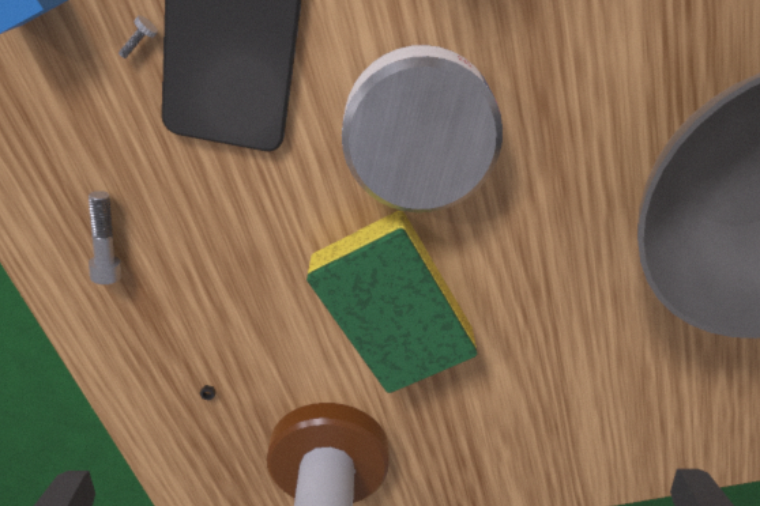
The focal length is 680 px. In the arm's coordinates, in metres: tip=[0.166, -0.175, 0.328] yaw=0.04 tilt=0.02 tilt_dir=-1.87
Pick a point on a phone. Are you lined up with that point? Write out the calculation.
Phone: at (230, 49)
Going straight down, the gripper lands at: (385, 98)
Gap right in the picture: about -0.081 m
Gap up in the picture: about 0.019 m
Picture right, in the arm's axes = (cos(yaw), sin(yaw)) = (cos(0.04), sin(0.04)) = (0.999, 0.040)
Picture up, in the arm's axes = (-sin(yaw), cos(yaw)) = (-0.040, 0.999)
Move = gap right * picture right + gap up * picture up = -0.081 * (0.999, 0.040) + 0.019 * (-0.040, 0.999) = (-0.082, 0.016) m
New position = tip + move = (0.166, -0.175) + (-0.082, 0.016) = (0.084, -0.159) m
Length of the move = sqrt((-0.082)^2 + 0.016^2) = 0.084 m
Lined up (within 0.02 m)? 0.084 >= 0.02, so no
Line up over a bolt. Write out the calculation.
Bolt: at (138, 36)
Going straight down, the gripper lands at: (385, 98)
Gap right in the picture: about -0.129 m
Gap up in the picture: about 0.026 m
Picture right, in the arm's axes = (cos(yaw), sin(yaw)) = (cos(0.04), sin(0.04)) = (0.999, 0.040)
Picture up, in the arm's axes = (-sin(yaw), cos(yaw)) = (-0.040, 0.999)
Move = gap right * picture right + gap up * picture up = -0.129 * (0.999, 0.040) + 0.026 * (-0.040, 0.999) = (-0.130, 0.021) m
New position = tip + move = (0.166, -0.175) + (-0.130, 0.021) = (0.036, -0.154) m
Length of the move = sqrt((-0.130)^2 + 0.021^2) = 0.132 m
Already lined up (within 0.02 m)? 0.132 >= 0.02, so no
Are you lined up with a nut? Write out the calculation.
Nut: at (206, 395)
Going straight down, the gripper lands at: (385, 98)
Gap right in the picture: about -0.129 m
Gap up in the picture: about -0.221 m
Picture right, in the arm's axes = (cos(yaw), sin(yaw)) = (cos(0.04), sin(0.04)) = (0.999, 0.040)
Picture up, in the arm's axes = (-sin(yaw), cos(yaw)) = (-0.040, 0.999)
Move = gap right * picture right + gap up * picture up = -0.129 * (0.999, 0.040) + (-0.221) * (-0.040, 0.999) = (-0.120, -0.226) m
New position = tip + move = (0.166, -0.175) + (-0.120, -0.226) = (0.046, -0.401) m
Length of the move = sqrt((-0.120)^2 + (-0.226)^2) = 0.256 m
Lined up (within 0.02 m)? 0.256 >= 0.02, so no
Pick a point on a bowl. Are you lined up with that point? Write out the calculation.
Bowl: at (740, 210)
Going straight down, the gripper lands at: (385, 98)
Gap right in the picture: about 0.213 m
Gap up in the picture: about -0.077 m
Picture right, in the arm's axes = (cos(yaw), sin(yaw)) = (cos(0.04), sin(0.04)) = (0.999, 0.040)
Picture up, in the arm's axes = (-sin(yaw), cos(yaw)) = (-0.040, 0.999)
Move = gap right * picture right + gap up * picture up = 0.213 * (0.999, 0.040) + (-0.077) * (-0.040, 0.999) = (0.216, -0.068) m
New position = tip + move = (0.166, -0.175) + (0.216, -0.068) = (0.382, -0.243) m
Length of the move = sqrt(0.216^2 + (-0.068)^2) = 0.226 m
Lined up (within 0.02 m)? 0.226 >= 0.02, so no
